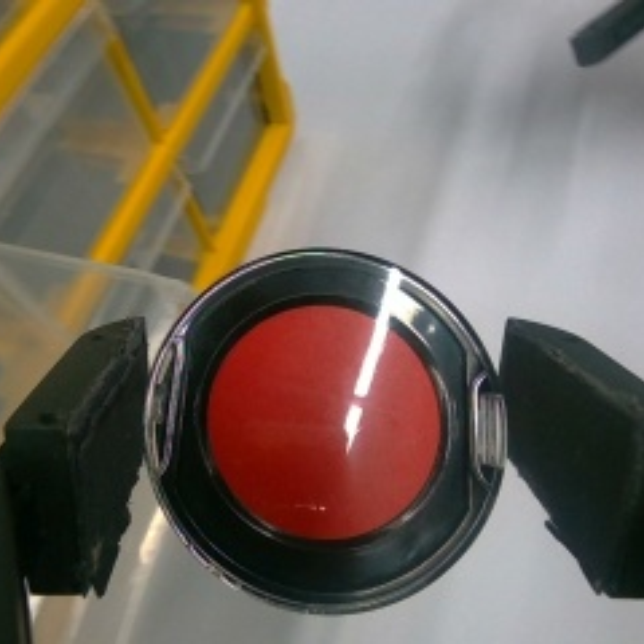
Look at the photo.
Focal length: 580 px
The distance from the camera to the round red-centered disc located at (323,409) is 8.2 cm.
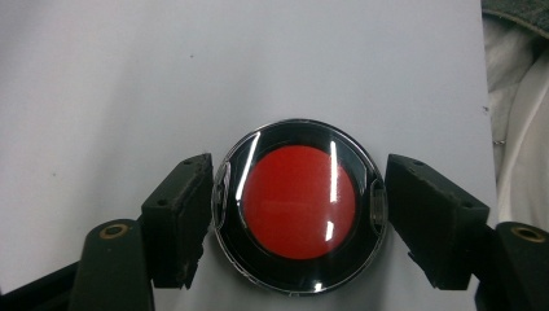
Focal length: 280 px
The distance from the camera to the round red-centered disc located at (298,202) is 8.4 cm.
